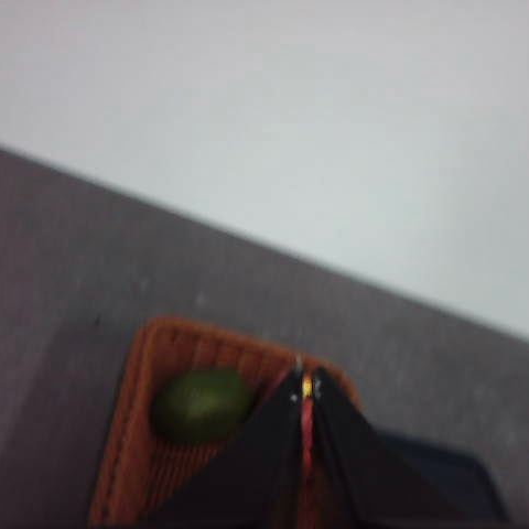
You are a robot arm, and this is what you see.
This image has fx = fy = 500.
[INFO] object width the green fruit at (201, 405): 7.6 centimetres
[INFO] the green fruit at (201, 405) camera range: 36.3 centimetres
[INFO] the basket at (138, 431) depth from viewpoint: 33.0 centimetres
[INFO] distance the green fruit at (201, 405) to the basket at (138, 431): 4.8 centimetres
